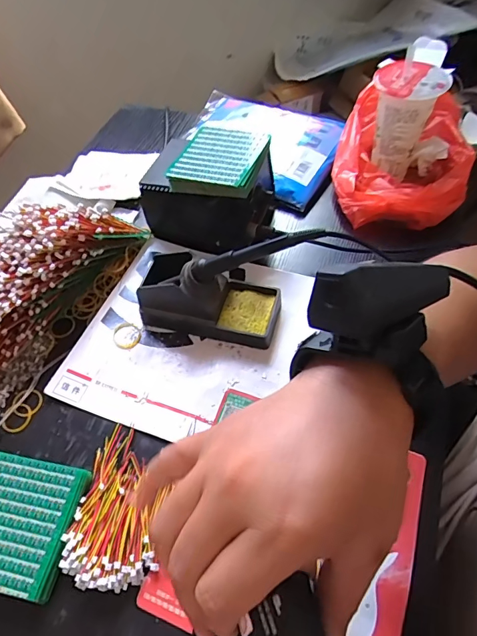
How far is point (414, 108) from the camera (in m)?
0.520
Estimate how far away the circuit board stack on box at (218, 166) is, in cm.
51.0
